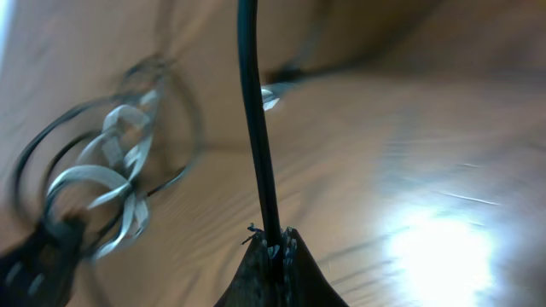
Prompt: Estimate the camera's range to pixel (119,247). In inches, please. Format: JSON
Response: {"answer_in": 15.9}

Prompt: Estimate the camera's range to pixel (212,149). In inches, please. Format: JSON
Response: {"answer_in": 11.1}

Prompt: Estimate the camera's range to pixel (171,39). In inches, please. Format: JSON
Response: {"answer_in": 11.2}

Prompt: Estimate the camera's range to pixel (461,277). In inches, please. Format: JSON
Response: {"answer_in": 7.5}

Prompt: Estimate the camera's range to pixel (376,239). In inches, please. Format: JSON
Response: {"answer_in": 8.5}

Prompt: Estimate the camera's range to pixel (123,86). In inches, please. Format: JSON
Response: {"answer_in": 13.2}

